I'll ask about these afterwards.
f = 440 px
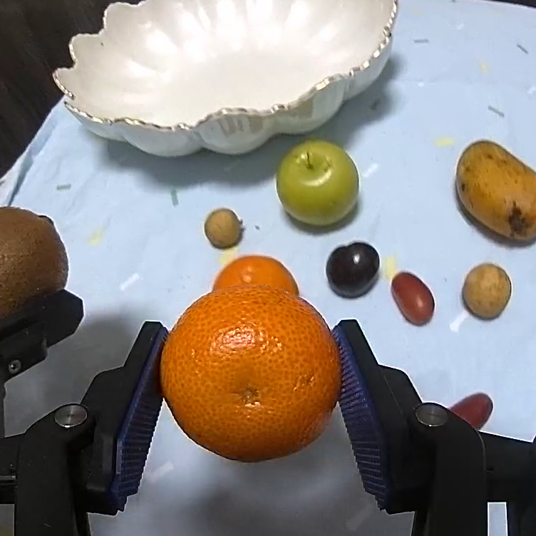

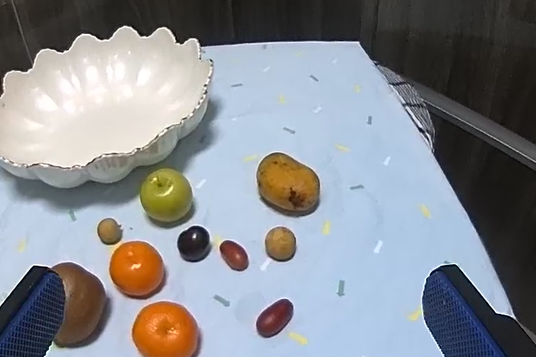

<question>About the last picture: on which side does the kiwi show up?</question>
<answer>left</answer>
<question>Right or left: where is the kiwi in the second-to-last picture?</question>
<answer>left</answer>
